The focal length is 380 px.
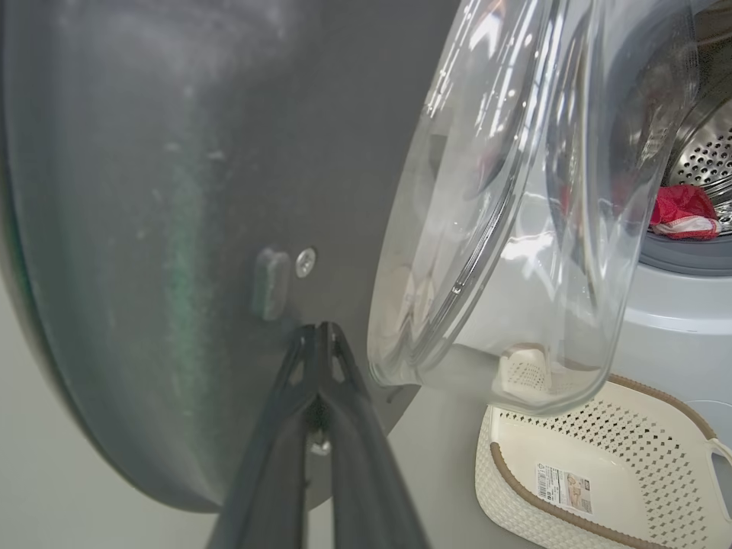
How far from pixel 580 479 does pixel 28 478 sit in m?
0.747

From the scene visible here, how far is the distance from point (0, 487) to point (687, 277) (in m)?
0.902

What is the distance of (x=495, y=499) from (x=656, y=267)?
343mm

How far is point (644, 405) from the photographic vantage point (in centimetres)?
54.8

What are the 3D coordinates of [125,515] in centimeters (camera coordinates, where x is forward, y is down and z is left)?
(43.0, 29.8, 29.5)

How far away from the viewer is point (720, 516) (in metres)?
0.440

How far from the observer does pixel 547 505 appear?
0.411 m

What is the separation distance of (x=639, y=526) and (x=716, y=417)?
7.82 inches

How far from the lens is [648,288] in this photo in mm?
502

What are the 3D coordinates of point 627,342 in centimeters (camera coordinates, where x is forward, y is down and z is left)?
(54.1, 9.3, -35.2)

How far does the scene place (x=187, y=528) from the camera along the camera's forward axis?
16.54 inches

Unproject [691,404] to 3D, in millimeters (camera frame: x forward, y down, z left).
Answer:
(568, 185, -461)

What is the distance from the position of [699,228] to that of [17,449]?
0.938 m

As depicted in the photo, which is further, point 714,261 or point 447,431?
point 447,431

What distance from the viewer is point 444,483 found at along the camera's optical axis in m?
0.523

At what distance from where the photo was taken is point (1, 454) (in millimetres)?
456

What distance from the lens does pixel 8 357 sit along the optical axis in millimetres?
569

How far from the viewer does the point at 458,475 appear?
53.2 centimetres

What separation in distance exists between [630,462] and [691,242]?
0.323 metres
